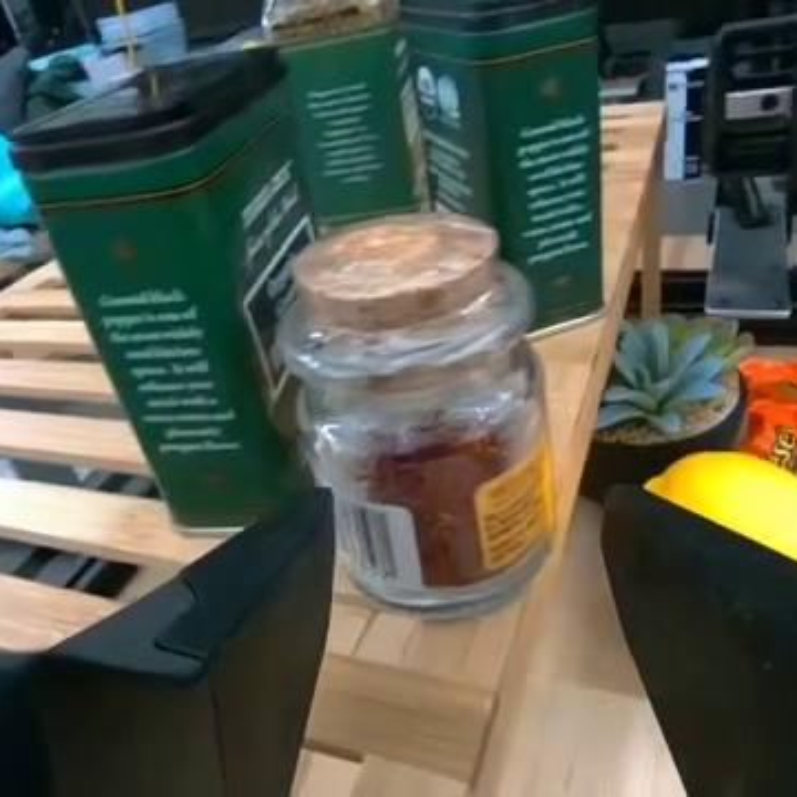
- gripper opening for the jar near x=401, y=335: 3.8 centimetres
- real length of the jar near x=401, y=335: 6.6 centimetres
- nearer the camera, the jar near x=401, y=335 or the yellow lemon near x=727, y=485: The jar
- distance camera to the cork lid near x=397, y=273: 10.5 centimetres
